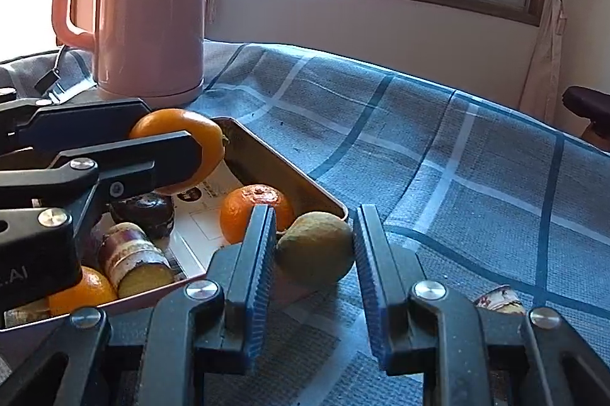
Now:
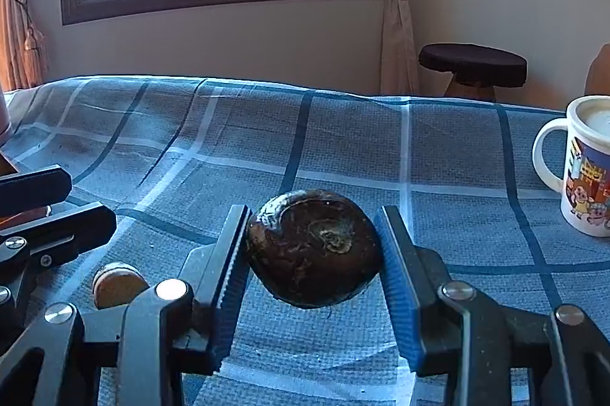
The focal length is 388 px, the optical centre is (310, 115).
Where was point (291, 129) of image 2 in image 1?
[545, 169]
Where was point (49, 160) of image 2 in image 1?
[270, 135]
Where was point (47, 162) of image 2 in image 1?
[268, 138]
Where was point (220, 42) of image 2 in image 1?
[385, 35]
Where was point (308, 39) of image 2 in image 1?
[464, 52]
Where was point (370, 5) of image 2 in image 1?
[525, 31]
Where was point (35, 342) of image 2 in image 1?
on the gripper
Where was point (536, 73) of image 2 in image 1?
out of view
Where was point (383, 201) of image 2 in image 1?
out of view
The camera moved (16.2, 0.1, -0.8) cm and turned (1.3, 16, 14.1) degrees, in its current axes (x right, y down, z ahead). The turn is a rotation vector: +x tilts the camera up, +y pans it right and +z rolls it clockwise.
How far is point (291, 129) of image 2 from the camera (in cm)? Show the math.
In image 1: (545, 169)
Lens distortion: too large to triangulate
Estimated depth ≈ 39.3 cm
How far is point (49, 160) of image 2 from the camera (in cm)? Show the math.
In image 1: (270, 135)
Lens distortion: too large to triangulate
Estimated depth ≈ 36.9 cm
